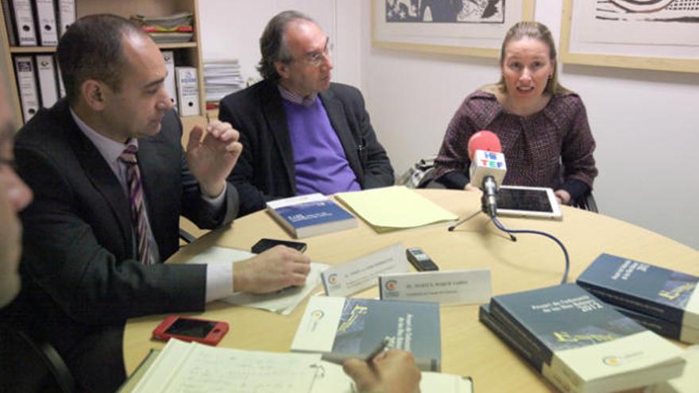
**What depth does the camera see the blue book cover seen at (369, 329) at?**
1.16 m

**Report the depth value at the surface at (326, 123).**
2.25 m

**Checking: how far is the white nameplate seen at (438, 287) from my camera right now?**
1.27 m

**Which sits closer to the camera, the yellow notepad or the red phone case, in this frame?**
the red phone case

